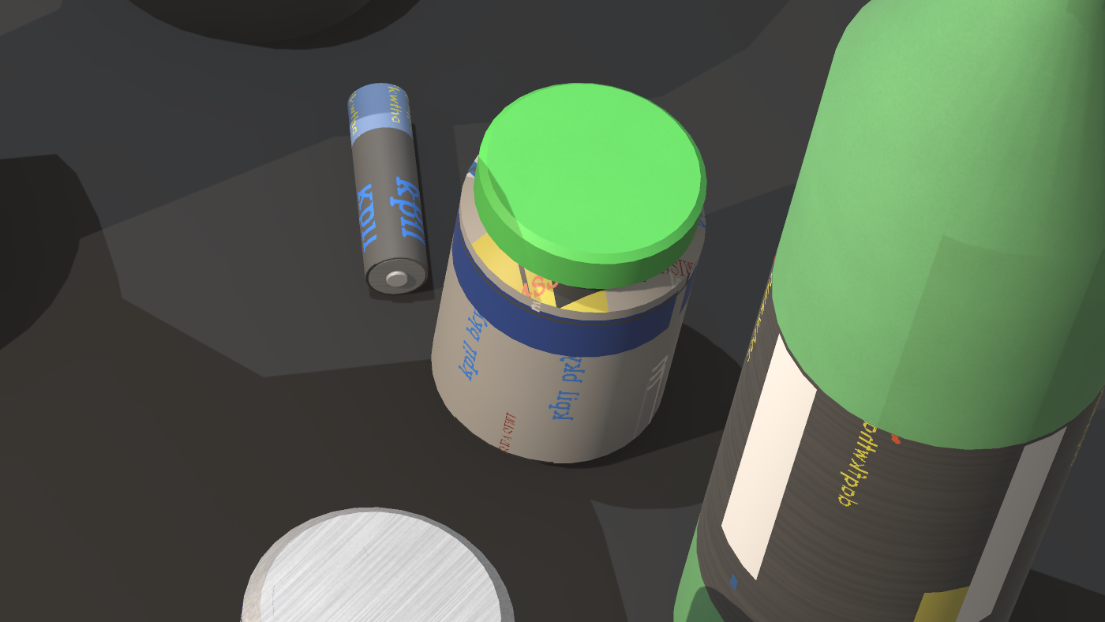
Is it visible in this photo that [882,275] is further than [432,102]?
No

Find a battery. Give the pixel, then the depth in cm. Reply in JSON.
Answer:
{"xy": [387, 189], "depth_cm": 121.1}

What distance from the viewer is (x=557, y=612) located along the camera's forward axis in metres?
1.154

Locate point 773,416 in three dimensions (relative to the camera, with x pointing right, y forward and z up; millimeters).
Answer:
(55, 1044, -26)

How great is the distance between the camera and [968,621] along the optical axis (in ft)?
3.559

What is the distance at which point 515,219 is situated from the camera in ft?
3.639

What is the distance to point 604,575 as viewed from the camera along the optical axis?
1.163 meters

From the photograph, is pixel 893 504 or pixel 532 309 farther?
pixel 532 309

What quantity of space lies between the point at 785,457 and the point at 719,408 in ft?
0.517

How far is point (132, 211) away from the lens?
1.217 metres

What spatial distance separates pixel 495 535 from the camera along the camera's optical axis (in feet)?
3.826

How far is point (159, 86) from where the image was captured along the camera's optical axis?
4.088ft

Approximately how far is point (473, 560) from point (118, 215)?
0.244 meters

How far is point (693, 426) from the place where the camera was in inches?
47.16

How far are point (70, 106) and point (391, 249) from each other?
0.112m

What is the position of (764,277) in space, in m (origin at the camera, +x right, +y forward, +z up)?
(0.062, 1.234, 0.010)

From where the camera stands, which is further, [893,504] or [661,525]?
[661,525]

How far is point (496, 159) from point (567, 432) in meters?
0.089
